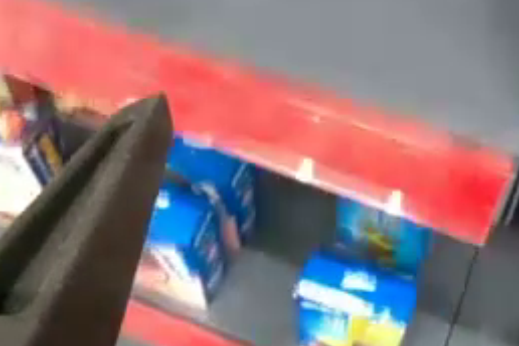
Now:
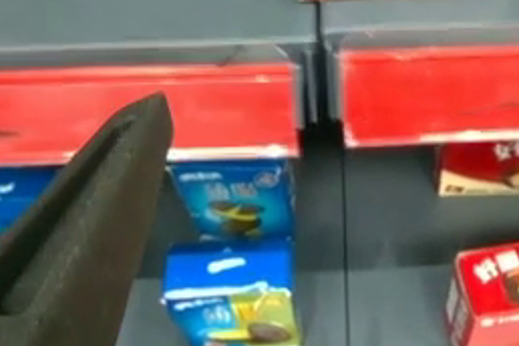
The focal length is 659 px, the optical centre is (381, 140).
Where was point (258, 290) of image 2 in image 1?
[379, 319]
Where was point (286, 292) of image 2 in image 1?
[401, 329]
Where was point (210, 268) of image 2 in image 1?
[344, 279]
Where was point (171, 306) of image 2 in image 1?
[299, 302]
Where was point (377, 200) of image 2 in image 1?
[504, 273]
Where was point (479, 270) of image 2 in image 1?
out of view
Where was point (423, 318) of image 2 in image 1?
out of view
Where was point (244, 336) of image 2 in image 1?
out of view
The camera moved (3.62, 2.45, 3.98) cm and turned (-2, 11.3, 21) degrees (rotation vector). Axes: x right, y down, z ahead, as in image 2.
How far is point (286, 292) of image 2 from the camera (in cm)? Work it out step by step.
In image 1: (401, 329)
Lens distortion: small
Corrected for the turn = (401, 329) rotated by (2, -11.3, -21) degrees = (336, 309)
Parallax in x = 336 - 286 = 50 px
Pixels from centre = 336 - 381 = -45 px
Depth = (focal length * move right - pixels from centre * move ahead) / parallax = (659 * 3.62 - (-45) * 3.98) / 50 = (2385.58 - (-179.1)) / 50 = 2564.68 / 50 = 51.3 cm
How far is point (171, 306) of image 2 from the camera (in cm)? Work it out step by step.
In image 1: (299, 302)
Lens distortion: small
Corrected for the turn = (299, 302) rotated by (2, -11.3, -21) degrees = (229, 327)
Parallax in x = 229 - 171 = 58 px
Pixels from centre = 229 - 381 = -152 px
Depth = (focal length * move right - pixels from centre * move ahead) / parallax = (659 * 3.62 - (-152) * 3.98) / 58 = (2385.58 - (-604.96)) / 58 = 2990.54 / 58 = 51.6 cm
